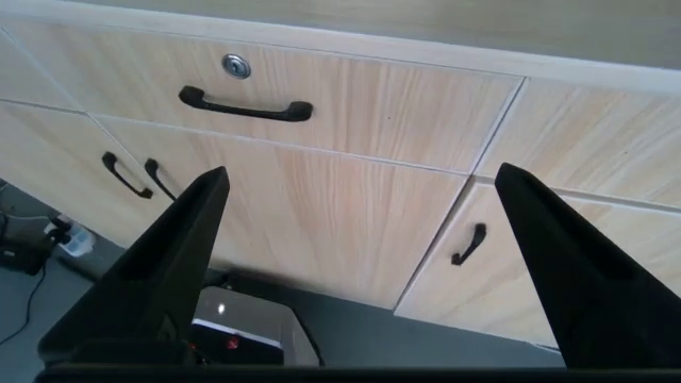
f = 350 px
The estimated depth of the keyhole located at 235,65 from the camera is 28.2 cm.
The spot at 232,86 appears at a camera distance of 30.3 cm.
Going straight from the spot at 627,83 to the keyhole located at 235,65 covers 28.7 cm.
From the camera's viewpoint, the farther of the spot at 402,135 and the spot at 568,70 is the spot at 402,135.
Looking at the spot at 627,83 and the spot at 633,179, what sits nearer the lens is the spot at 627,83.
Between the spot at 66,253 and the spot at 663,51, the one lying at greater depth is the spot at 66,253.
